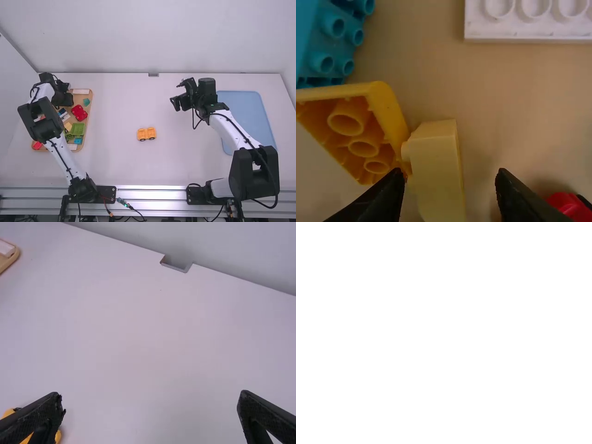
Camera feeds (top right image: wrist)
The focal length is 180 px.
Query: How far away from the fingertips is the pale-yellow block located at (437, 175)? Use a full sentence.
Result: The pale-yellow block located at (437, 175) sits 1.7 centimeters from the gripper's fingertips.
